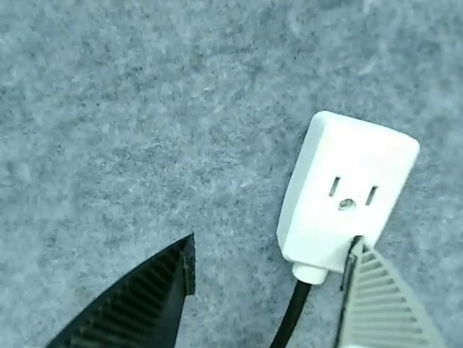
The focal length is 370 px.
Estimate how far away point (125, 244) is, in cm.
14.1
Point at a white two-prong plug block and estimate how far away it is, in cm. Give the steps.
Position in the image: (355, 162)
Edge pixels: (312, 283), (369, 123)
Apparent size = √((369 − 312)² + (283 − 123)²) = 170 px
Real size ≈ 5.8 cm
Distance from the camera = focal length × real size / apparent size = 370 × 5.8 / 170 = 12.6 cm
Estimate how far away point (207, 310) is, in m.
0.15
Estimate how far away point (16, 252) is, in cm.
14.3
